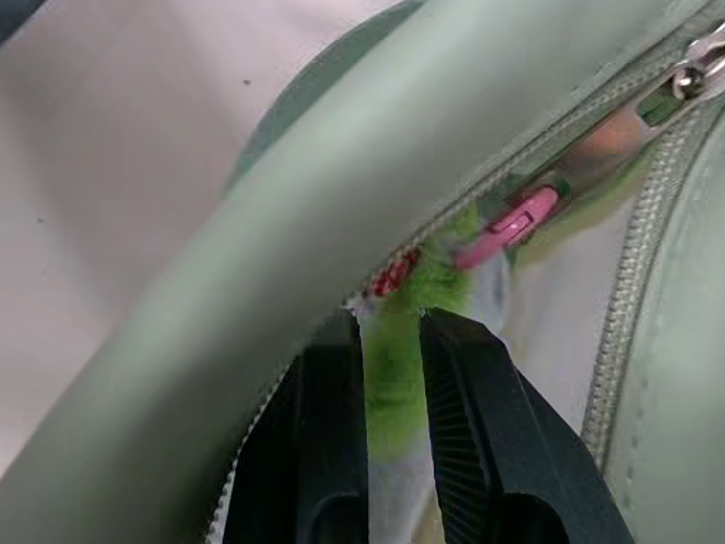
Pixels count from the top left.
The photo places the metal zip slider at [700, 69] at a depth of 8.0 cm.
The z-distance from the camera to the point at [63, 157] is 19.2 cm.
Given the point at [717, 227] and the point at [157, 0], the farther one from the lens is the point at [157, 0].
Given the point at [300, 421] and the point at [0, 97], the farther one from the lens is the point at [0, 97].
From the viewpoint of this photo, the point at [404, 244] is 7.1 cm away.
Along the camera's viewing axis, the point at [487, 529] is 6.1 cm out.
